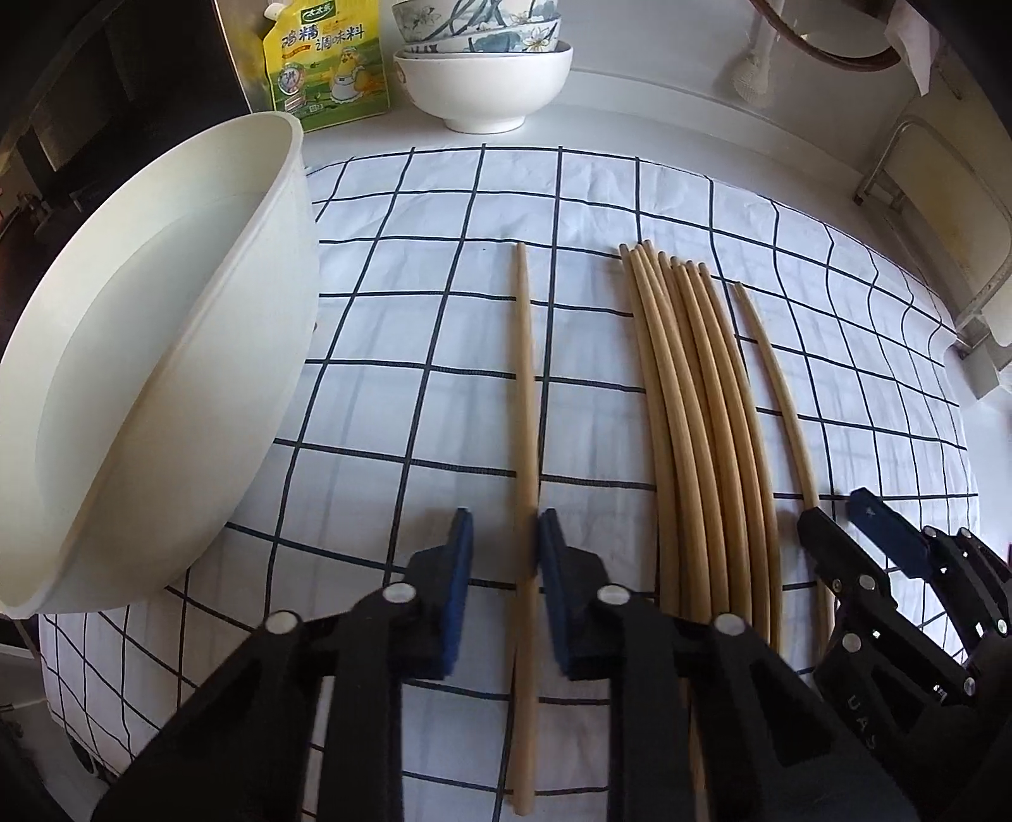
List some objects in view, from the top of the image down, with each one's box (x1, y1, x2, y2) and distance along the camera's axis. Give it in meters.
1. wooden chopstick: [509, 243, 540, 816]; 0.144 m
2. wooden chopstick: [620, 245, 681, 616]; 0.128 m
3. wooden chopstick: [626, 247, 712, 623]; 0.148 m

